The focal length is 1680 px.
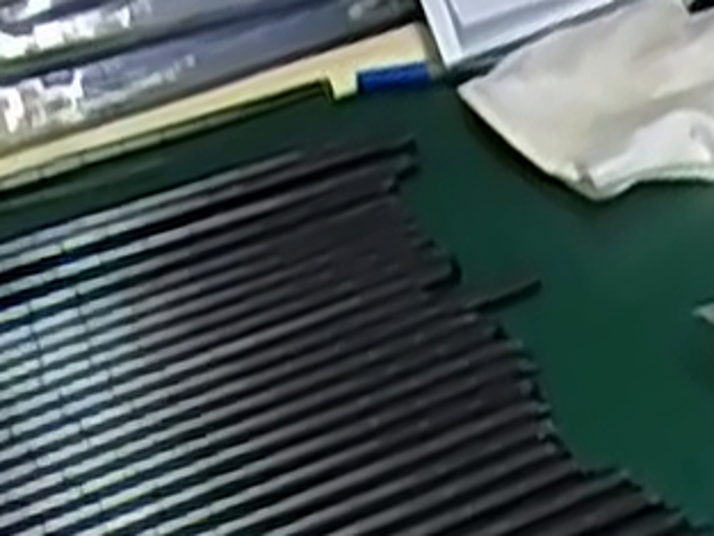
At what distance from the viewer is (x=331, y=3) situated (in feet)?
1.99

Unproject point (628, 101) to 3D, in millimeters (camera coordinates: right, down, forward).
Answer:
(84, -52, 524)

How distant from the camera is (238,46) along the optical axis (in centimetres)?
59.3

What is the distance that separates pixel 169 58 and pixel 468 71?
10.5 centimetres

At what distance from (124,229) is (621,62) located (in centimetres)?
16.6

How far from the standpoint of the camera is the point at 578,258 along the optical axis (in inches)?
18.98

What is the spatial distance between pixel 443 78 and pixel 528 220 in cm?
9.5

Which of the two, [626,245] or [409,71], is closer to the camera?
[626,245]

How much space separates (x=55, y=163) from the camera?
55.9 cm

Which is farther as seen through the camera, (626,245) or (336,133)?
(336,133)

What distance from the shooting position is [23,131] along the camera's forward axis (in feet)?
1.85

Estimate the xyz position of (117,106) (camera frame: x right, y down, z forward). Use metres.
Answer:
(-0.082, -0.055, 0.572)

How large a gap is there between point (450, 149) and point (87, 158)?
0.12 m

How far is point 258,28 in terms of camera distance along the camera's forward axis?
0.60 metres

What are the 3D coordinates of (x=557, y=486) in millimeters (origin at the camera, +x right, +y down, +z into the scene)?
(46, 51, 394)

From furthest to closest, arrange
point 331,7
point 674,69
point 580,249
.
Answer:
1. point 331,7
2. point 674,69
3. point 580,249

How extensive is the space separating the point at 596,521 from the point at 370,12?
0.931 feet

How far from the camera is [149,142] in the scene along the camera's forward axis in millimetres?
563

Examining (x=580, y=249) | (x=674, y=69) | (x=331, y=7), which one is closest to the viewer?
(x=580, y=249)

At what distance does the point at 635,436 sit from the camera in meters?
0.44

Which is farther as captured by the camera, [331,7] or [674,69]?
[331,7]

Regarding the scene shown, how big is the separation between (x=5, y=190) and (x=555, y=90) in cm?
18.1

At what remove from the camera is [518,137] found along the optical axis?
0.50 m
